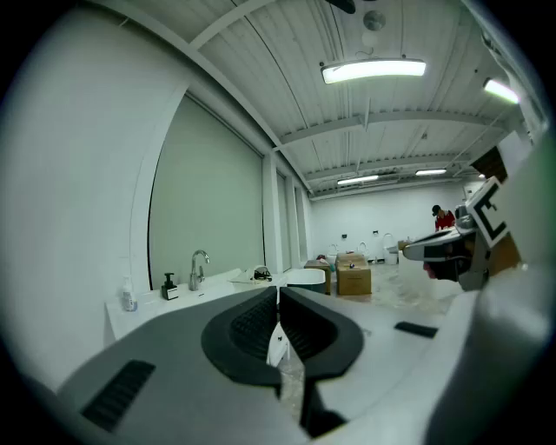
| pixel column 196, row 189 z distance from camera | 40.6 inches |
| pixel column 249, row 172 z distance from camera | 73.2 inches |
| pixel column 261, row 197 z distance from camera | 83.3 inches |
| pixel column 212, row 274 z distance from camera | 42.1 inches |
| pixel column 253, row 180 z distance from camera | 75.8 inches |
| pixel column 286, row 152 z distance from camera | 95.3 inches |
